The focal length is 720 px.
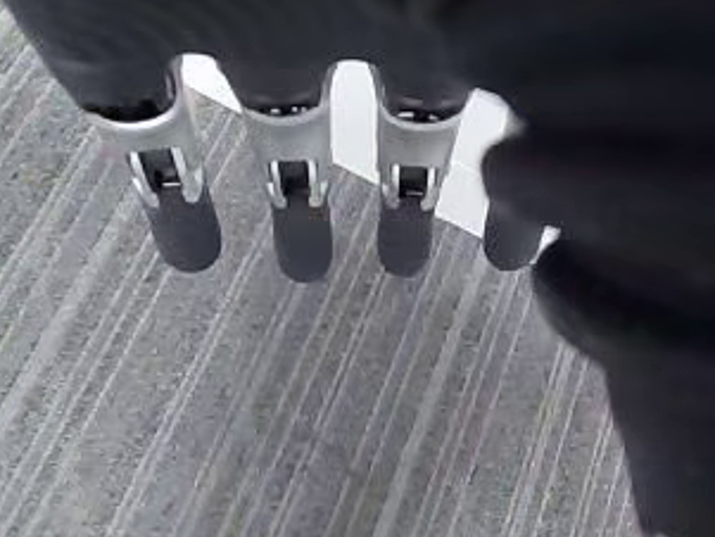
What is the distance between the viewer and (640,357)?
6.2 centimetres

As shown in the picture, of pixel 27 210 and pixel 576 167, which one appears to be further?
pixel 27 210

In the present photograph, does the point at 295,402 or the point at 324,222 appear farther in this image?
the point at 295,402

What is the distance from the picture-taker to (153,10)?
82mm

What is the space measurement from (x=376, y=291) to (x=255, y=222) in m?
0.111

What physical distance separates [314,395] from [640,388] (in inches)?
20.09

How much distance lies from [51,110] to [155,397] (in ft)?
0.774

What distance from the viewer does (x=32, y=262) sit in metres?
0.559

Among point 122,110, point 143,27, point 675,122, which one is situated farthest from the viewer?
point 122,110

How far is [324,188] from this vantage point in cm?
19.5

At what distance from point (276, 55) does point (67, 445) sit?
0.508 m

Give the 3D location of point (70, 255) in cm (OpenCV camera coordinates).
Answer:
(-21.0, -0.9, 56.4)

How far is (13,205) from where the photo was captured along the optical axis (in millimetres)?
568

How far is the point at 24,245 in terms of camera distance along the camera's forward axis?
562mm

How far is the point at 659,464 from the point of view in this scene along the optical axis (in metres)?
0.066

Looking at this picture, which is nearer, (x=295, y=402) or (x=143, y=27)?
(x=143, y=27)

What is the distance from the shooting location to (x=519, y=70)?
6.1cm

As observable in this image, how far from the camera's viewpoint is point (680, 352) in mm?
59

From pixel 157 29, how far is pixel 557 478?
559 millimetres

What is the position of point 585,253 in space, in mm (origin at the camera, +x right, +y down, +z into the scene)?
(21, -2, 65)

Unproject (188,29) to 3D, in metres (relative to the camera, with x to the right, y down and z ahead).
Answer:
(-0.018, -0.026, 0.084)

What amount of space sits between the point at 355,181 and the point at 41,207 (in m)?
0.237

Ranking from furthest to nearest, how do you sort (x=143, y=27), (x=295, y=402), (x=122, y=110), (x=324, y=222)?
(x=295, y=402) → (x=324, y=222) → (x=122, y=110) → (x=143, y=27)
